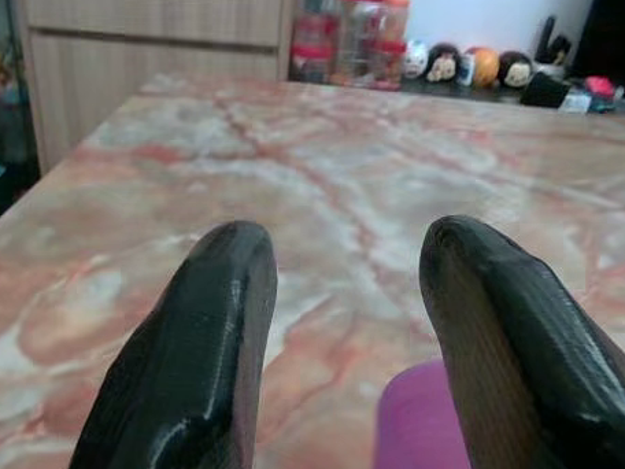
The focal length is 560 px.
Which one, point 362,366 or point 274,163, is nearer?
point 362,366

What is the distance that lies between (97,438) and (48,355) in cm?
30.0

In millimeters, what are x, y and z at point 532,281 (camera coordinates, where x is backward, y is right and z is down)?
(-74, 29, 6)

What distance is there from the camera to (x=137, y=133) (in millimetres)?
637

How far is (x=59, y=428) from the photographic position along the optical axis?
0.284m

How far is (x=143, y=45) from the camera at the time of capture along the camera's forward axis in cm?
114.1

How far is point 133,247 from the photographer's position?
17.03 inches

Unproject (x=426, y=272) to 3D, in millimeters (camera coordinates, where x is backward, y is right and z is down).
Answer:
(-107, 22, 7)

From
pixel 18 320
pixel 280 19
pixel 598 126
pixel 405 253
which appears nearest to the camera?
pixel 18 320

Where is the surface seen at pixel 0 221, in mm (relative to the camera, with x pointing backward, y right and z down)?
(-438, -251, -10)

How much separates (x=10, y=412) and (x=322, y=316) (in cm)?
19.3

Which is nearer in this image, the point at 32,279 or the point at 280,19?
the point at 32,279

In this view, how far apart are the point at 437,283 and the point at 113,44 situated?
120.2cm

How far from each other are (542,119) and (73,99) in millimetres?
956

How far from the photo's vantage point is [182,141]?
0.633 metres

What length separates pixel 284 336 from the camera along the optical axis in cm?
36.2

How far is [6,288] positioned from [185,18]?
0.888 metres

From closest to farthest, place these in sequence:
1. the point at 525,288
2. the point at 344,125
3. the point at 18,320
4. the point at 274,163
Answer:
the point at 525,288, the point at 18,320, the point at 274,163, the point at 344,125

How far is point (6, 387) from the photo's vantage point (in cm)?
30.0

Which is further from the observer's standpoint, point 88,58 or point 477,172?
point 88,58

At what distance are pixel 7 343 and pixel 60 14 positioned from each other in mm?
997

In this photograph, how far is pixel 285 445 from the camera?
0.291m

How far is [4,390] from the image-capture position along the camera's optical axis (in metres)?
0.298
